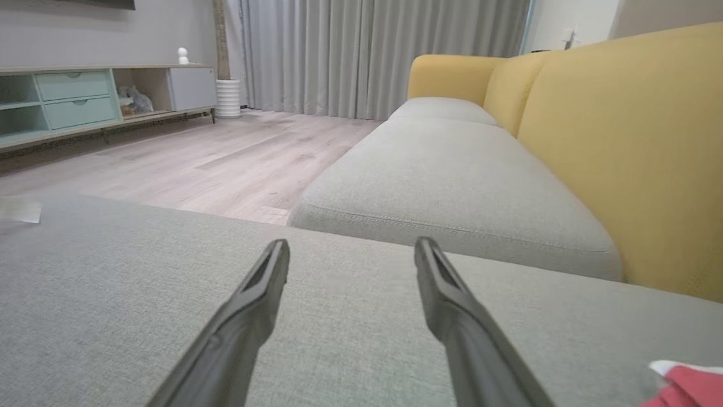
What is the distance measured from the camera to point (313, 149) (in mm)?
2253

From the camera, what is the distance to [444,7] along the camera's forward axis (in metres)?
3.117

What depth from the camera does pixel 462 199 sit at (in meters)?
0.549

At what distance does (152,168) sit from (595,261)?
1.919 m

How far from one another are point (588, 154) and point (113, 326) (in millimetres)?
882

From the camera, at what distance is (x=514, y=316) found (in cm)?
25.1

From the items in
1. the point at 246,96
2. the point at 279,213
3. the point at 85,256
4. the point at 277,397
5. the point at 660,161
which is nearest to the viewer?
the point at 277,397

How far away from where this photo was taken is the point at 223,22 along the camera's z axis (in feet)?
9.758

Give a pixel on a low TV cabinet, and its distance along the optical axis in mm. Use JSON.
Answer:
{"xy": [67, 98], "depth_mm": 1668}

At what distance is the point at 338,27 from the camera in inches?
132.78

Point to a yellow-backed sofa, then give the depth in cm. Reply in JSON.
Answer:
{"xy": [628, 134], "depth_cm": 58.9}

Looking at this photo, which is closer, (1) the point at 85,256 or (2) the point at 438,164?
(1) the point at 85,256

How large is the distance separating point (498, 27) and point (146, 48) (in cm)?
310.6

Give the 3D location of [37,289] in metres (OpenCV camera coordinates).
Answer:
(-0.263, 0.069, 0.231)

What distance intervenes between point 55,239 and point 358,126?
115.39 inches

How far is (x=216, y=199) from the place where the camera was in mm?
1342

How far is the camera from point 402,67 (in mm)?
3373

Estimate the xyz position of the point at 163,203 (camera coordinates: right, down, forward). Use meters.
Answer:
(-0.829, -0.001, 1.271)

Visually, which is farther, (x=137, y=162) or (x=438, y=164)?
(x=137, y=162)
